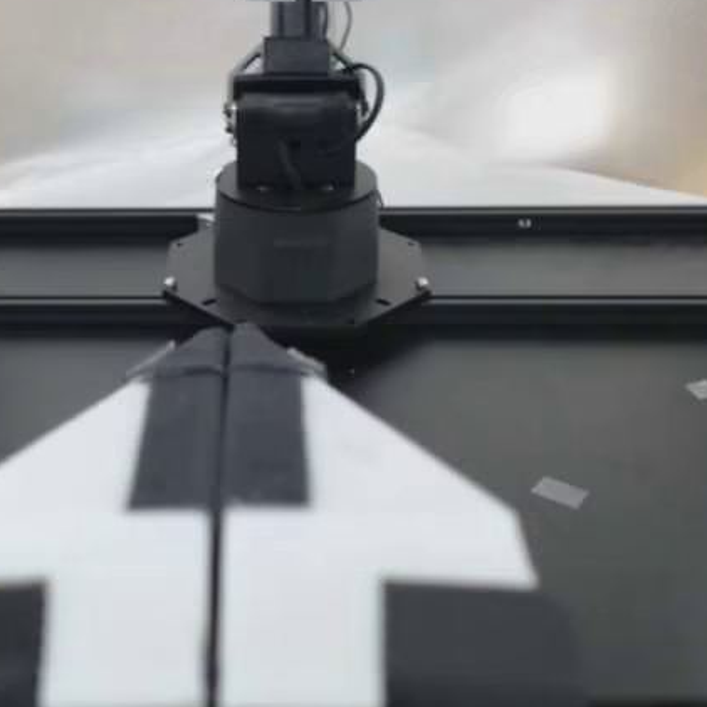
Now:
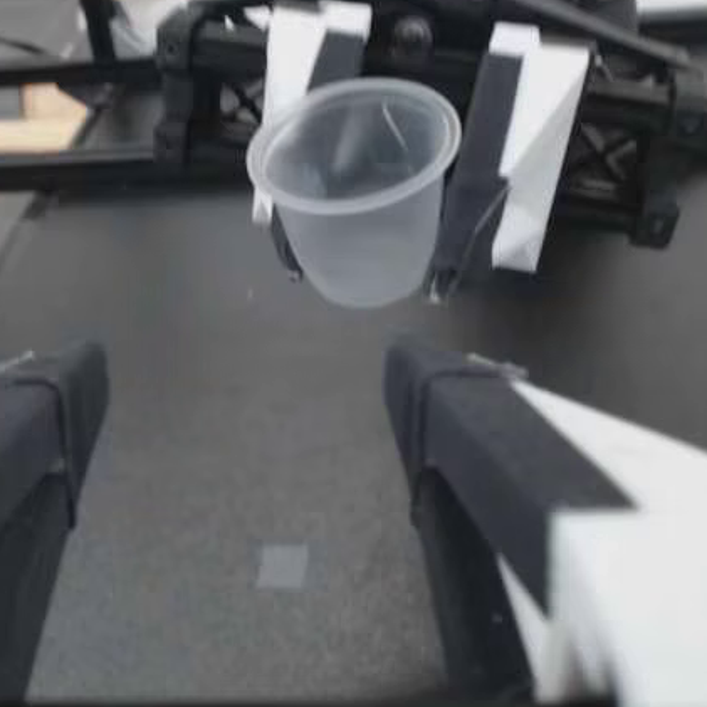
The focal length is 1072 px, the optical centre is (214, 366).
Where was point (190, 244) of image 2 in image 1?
[15, 380]
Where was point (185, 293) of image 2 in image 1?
[10, 421]
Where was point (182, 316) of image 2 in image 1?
[7, 441]
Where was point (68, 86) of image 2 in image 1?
out of view
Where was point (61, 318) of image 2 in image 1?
out of view
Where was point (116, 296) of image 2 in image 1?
out of view
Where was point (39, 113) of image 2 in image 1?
out of view
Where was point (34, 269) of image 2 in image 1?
out of view
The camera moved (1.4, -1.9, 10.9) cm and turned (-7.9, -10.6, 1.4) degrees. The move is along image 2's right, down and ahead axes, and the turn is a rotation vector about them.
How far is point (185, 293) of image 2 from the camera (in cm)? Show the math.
Match in image 1: (10, 421)
Lens distortion: small
Corrected for the turn = (10, 421) rotated by (7.9, 10.6, -1.4) degrees = (210, 275)
Disparity in x = 210 - 185 = 25 px
Pixels from centre = 210 - 214 = -4 px
Depth = (focal length * move right - pixels from centre * move ahead) / disparity = (1072 * 1.4 - (-4) * 10.9) / 25 = (1500.8 - (-43.6)) / 25 = 1544.4 / 25 = 61.8 cm
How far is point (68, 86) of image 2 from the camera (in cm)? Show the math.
Match in image 1: out of view, so can't triangulate
Depth ≈ 87.1 cm
